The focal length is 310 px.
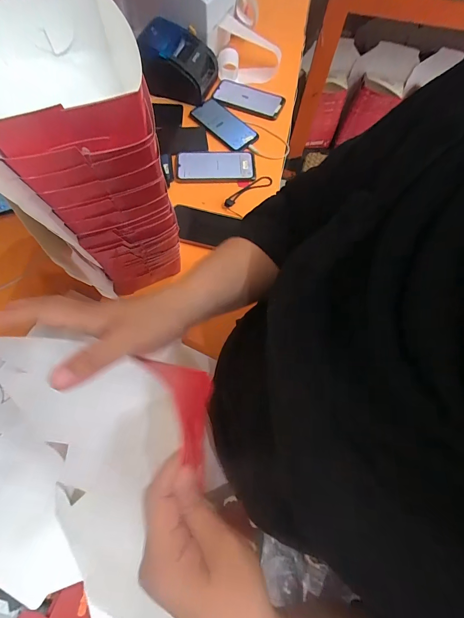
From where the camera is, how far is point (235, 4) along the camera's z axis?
0.77 metres

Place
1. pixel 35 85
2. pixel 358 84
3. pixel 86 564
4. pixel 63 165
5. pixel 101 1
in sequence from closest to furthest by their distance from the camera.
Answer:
pixel 63 165 → pixel 101 1 → pixel 35 85 → pixel 86 564 → pixel 358 84

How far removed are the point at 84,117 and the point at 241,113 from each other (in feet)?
2.00

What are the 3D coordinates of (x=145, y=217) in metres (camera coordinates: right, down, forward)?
(-0.106, -0.112, 0.377)

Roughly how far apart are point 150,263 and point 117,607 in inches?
16.84

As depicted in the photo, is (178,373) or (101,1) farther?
(101,1)

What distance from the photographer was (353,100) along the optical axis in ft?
4.42

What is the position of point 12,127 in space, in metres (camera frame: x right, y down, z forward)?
(-0.161, -0.134, 0.221)

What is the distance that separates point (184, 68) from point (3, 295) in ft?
1.97

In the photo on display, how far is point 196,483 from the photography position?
0.731ft

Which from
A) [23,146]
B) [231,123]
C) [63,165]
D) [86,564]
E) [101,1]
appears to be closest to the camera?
[23,146]

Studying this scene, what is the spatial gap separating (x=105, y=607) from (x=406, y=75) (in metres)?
1.73

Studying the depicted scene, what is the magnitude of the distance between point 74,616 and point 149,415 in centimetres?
28.5

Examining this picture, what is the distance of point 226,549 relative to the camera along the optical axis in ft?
0.68

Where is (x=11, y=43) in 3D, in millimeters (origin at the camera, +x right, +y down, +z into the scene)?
(-221, -268, 301)

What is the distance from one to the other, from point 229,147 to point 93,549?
0.74m

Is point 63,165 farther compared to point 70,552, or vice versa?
point 70,552

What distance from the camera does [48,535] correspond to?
390 millimetres

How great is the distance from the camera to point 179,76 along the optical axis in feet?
2.23

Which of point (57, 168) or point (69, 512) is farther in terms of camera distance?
point (69, 512)

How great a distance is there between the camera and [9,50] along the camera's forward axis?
306mm

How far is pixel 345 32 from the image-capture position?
1.26 m

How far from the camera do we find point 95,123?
0.24 m
